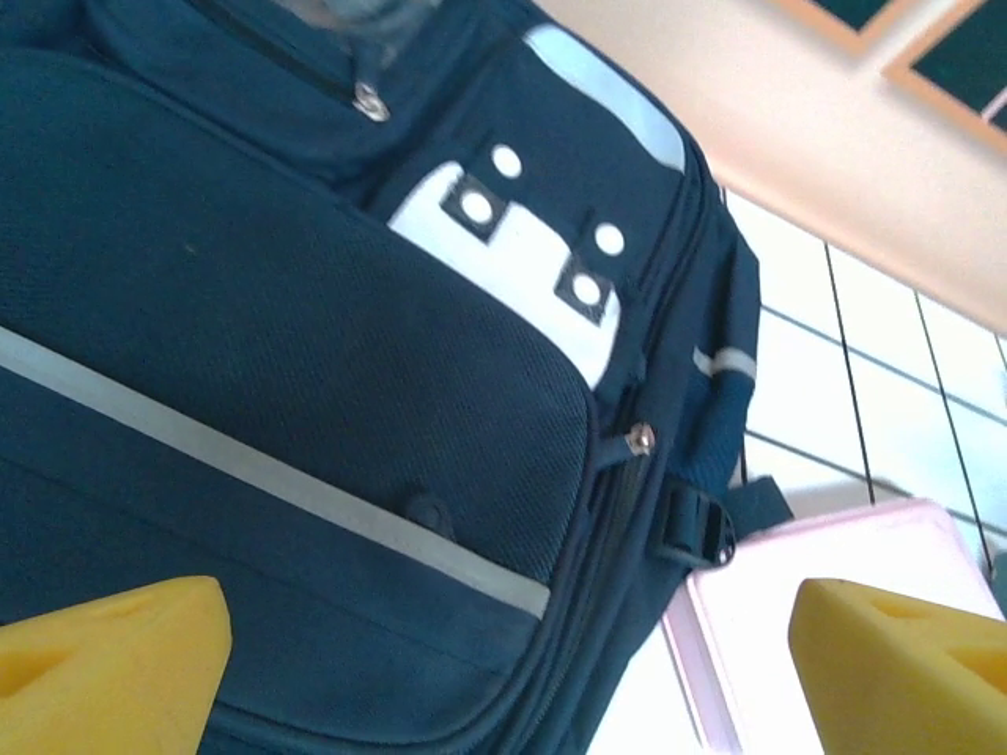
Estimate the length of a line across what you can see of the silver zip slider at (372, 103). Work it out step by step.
True size ≈ 1.8 cm
Edge pixels: (354, 89), (390, 117)
Size in the image = sqrt((390 - 354)^2 + (117 - 89)^2) = 46 px
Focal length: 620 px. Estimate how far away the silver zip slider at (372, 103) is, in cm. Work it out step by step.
Distance = focal length * true size / size in the image = 620 * 1.8 / 46 = 24.3 cm
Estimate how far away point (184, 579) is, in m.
0.088
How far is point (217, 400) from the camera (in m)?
0.180
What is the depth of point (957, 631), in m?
0.073
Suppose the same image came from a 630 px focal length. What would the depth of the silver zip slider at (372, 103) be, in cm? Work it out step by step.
Distance = focal length * true size / size in the image = 630 * 1.8 / 46 = 24.7 cm
